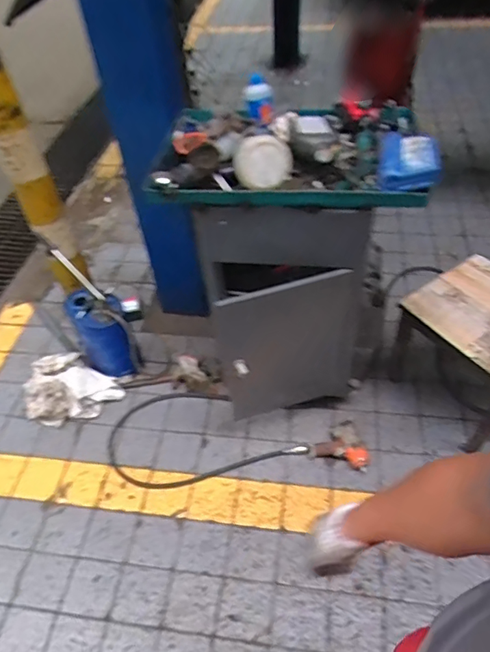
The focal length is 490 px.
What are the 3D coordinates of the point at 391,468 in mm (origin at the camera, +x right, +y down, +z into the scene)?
(473, 462, 1583)

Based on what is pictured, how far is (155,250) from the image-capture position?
197.0 centimetres

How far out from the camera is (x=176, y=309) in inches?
85.78

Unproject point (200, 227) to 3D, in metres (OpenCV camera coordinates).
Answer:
(-0.118, -0.262, 1.304)

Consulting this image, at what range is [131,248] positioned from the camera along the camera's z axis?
2526 millimetres

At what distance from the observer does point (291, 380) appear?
172.8 cm

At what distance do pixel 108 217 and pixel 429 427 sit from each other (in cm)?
203.7

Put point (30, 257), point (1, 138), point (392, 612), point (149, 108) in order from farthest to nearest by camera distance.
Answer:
point (30, 257)
point (1, 138)
point (149, 108)
point (392, 612)

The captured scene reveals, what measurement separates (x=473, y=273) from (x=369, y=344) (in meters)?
0.41

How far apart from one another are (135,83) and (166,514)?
132.7cm

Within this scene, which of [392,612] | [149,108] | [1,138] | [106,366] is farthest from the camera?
[106,366]

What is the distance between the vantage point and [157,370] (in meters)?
1.97

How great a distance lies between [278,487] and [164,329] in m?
0.90

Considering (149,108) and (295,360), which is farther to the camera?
(295,360)

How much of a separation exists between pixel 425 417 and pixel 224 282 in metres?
0.89

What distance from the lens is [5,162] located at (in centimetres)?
171.9

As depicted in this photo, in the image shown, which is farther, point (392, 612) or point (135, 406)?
point (135, 406)

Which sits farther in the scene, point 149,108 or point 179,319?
point 179,319

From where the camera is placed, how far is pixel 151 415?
1.86 meters

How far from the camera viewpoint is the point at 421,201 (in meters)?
1.10

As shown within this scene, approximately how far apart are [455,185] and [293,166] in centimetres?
159.8

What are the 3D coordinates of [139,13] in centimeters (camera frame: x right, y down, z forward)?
(-28.0, -83.4, 130.4)

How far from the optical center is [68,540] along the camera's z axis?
1.54 meters
